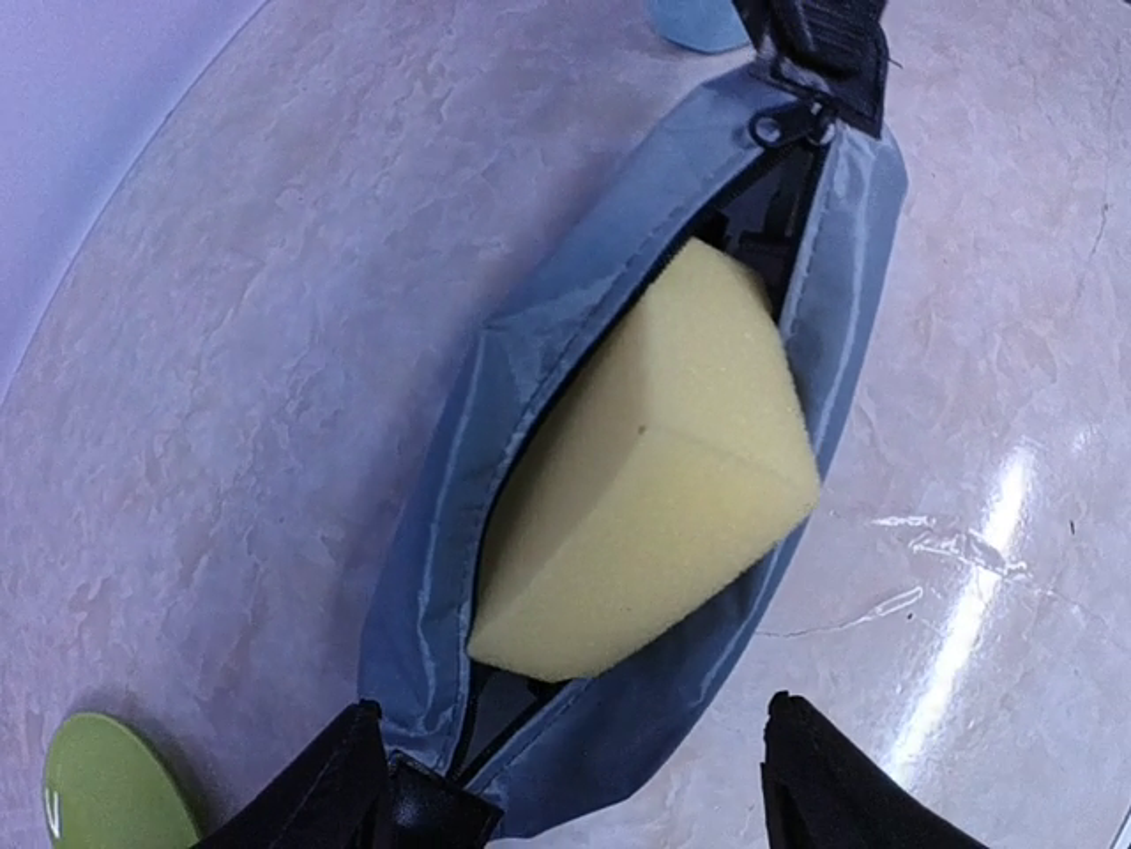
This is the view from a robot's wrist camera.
Q1. Measure the width of the yellow sponge at (x=668, y=469) from the image. Answer in meters.
A1. I'd put it at 0.05 m.

